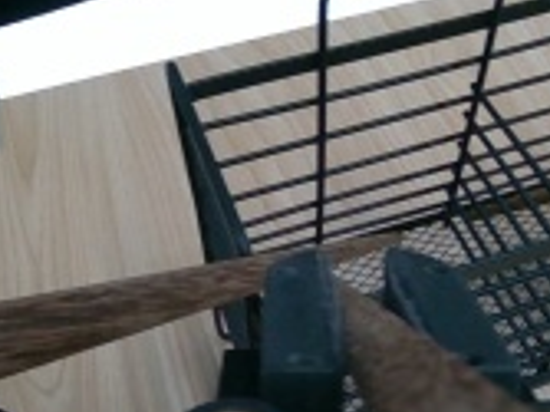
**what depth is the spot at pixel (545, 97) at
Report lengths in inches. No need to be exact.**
15

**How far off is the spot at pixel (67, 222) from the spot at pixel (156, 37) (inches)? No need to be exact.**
37

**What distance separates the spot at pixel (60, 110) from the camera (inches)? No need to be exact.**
15

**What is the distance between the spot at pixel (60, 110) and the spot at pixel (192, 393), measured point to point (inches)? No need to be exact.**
7

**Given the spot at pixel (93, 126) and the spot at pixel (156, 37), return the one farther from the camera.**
spot at pixel (156, 37)

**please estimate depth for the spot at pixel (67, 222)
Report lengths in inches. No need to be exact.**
13

